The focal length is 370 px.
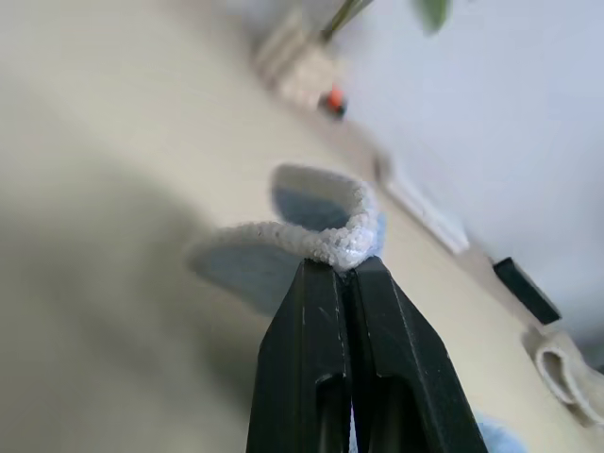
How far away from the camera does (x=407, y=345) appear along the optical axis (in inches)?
2.42

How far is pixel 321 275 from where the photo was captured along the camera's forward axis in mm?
74

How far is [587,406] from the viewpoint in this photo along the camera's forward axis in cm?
53.6

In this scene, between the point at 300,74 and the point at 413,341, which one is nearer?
the point at 413,341

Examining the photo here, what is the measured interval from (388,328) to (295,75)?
473mm

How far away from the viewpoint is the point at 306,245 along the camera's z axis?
82 mm

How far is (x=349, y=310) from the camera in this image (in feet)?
0.237

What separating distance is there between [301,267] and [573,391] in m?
0.642

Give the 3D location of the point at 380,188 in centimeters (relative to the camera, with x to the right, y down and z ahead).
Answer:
(11.4, -5.8, 54.4)

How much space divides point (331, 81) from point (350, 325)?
505 mm

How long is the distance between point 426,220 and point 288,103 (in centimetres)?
28.1

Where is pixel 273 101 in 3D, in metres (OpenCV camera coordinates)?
(-0.035, -0.152, 0.448)

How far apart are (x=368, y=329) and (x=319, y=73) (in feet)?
1.598

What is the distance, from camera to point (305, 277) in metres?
0.073

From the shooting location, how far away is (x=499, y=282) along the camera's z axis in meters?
0.722

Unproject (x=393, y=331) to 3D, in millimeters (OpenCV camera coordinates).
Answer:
(15, 18, 63)

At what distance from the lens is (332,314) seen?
0.066 m

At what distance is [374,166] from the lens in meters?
0.576

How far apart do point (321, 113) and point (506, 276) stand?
1.633 ft
